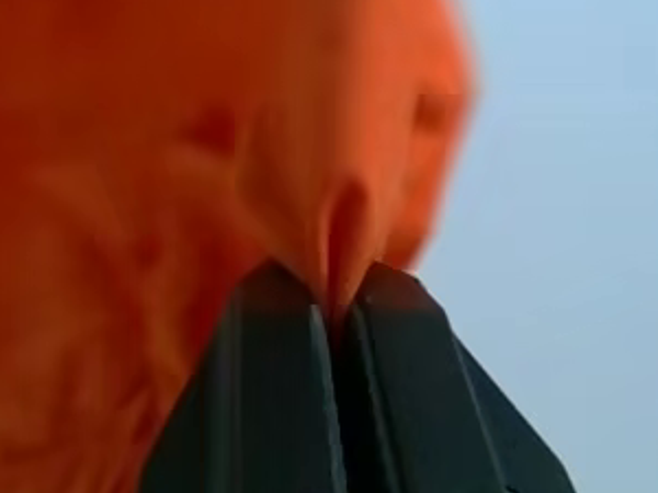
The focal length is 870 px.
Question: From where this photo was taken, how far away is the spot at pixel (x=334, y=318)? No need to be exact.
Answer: 3 inches

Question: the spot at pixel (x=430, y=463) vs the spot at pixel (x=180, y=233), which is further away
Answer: the spot at pixel (x=180, y=233)

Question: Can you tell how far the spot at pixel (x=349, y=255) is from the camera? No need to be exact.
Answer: 3 inches

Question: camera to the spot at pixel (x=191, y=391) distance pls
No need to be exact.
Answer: 3 inches

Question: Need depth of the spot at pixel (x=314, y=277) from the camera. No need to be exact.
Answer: 3 inches

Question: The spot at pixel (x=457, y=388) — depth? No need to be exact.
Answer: 3 inches

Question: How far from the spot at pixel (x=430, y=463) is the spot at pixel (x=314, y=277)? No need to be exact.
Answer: 1 inch

